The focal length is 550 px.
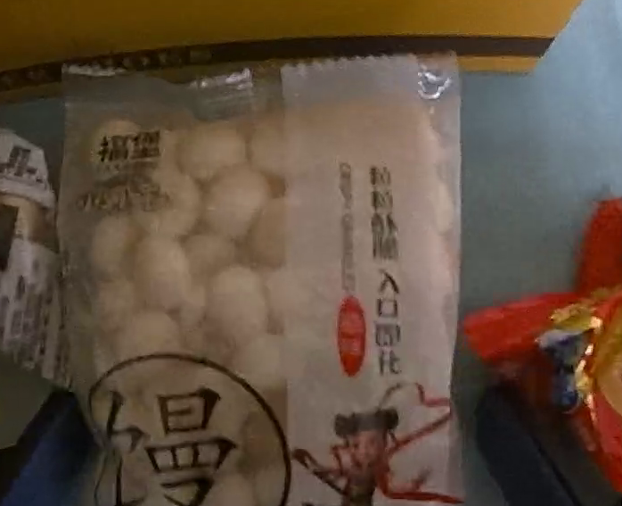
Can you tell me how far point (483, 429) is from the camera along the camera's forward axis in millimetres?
106

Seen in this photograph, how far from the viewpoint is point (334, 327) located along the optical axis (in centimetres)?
9.2

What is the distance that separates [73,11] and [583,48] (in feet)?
0.46

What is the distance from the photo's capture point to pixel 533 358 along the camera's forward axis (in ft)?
0.32

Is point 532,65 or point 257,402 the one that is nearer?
point 257,402

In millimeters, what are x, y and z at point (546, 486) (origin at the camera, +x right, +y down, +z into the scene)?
(40, 39, 79)

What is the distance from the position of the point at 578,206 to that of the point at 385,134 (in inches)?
2.26

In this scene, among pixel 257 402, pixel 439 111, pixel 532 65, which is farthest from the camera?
pixel 532 65

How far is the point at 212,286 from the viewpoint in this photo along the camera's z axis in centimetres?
9.1

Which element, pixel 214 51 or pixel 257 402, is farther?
pixel 214 51

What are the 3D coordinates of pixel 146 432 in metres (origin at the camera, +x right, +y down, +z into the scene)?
(-0.028, 0.031, 0.087)

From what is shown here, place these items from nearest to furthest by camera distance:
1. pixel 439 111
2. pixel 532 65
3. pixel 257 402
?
pixel 257 402, pixel 439 111, pixel 532 65

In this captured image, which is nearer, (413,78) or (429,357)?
(429,357)

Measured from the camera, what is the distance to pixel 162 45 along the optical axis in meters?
0.12

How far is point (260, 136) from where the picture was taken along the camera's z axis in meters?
0.11

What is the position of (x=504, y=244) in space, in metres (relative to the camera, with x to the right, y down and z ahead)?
(0.047, -0.002, 0.126)

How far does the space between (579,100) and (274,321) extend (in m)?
0.11

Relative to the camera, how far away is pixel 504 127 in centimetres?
13.5

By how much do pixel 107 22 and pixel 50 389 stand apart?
0.09 meters

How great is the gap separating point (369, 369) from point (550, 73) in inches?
4.11

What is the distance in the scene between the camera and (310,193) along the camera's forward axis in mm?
102

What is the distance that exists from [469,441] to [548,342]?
32 mm

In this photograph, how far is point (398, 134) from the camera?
11.2 cm
